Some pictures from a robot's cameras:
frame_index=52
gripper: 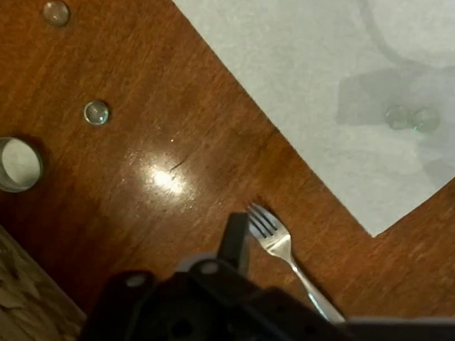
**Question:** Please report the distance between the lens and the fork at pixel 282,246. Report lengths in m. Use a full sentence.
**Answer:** The distance from the camera to the fork at pixel 282,246 is 0.341 m.

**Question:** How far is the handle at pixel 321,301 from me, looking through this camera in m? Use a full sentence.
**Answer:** The z-distance from the camera to the handle at pixel 321,301 is 0.342 m.

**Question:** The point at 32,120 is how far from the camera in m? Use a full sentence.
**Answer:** In this image, the depth of the point at 32,120 is roughly 0.350 m.

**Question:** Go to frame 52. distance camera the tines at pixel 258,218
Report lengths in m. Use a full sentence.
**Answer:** In camera coordinates, the tines at pixel 258,218 has a depth of 0.339 m.

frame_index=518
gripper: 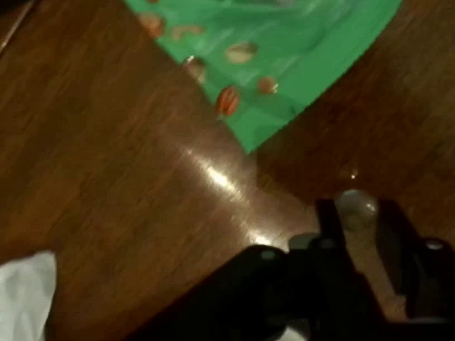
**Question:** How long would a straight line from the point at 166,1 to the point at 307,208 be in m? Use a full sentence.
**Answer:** Between the point at 166,1 and the point at 307,208, the distance is 0.104 m.

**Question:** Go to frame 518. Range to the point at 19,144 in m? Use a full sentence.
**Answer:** Relative to the camera, the point at 19,144 sits at a depth of 0.202 m.

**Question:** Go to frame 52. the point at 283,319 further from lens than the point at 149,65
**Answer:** no

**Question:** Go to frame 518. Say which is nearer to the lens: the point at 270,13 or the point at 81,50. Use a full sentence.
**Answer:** Between the point at 270,13 and the point at 81,50, the lens is nearest to the point at 270,13.

